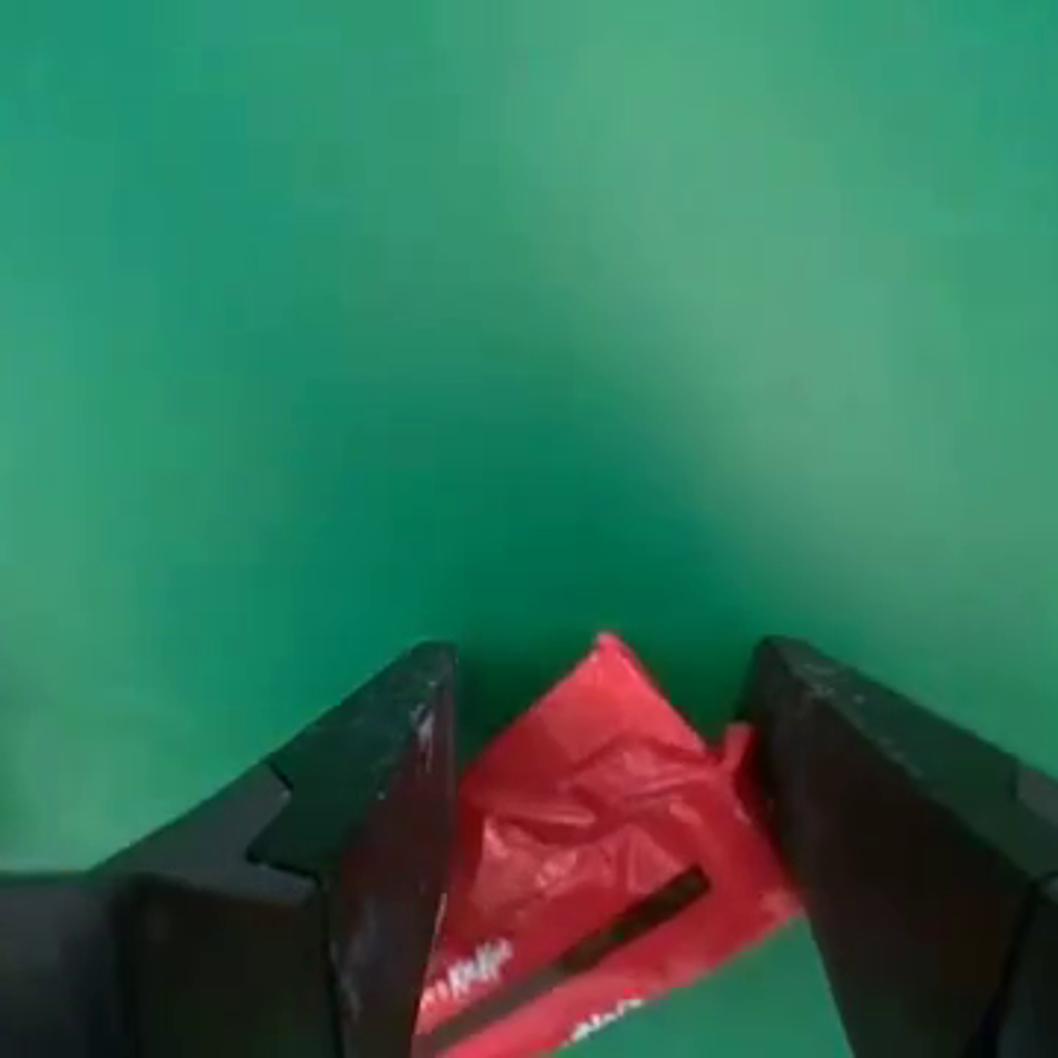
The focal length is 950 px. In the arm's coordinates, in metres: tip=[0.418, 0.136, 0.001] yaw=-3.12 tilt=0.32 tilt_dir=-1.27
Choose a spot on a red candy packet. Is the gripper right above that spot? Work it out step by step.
Red candy packet: at (618, 877)
Where the gripper would land: (615, 686)
Offset right in the picture ≈ 0.001 m
Offset up in the picture ≈ -0.018 m
Picture right, in the arm's axes = (cos(yaw), sin(yaw)) = (cos(-3.12), sin(-3.12)) = (-1.000, -0.022)
Picture up, in the arm's axes = (-sin(yaw), cos(yaw)) = (0.022, -1.000)
Move = offset right · picture right + offset up · picture up = 0.001 · (-1.000, -0.022) + (-0.018) · (0.022, -1.000) = (-0.001, 0.018) m
Target = tip + move = (0.418, 0.136) + (-0.001, 0.018) = (0.417, 0.154) m
Length of the move = √((-0.001)² + 0.018²) = 0.018 m
Lined up (within 0.02 m)? 0.018 < 0.02, so yes
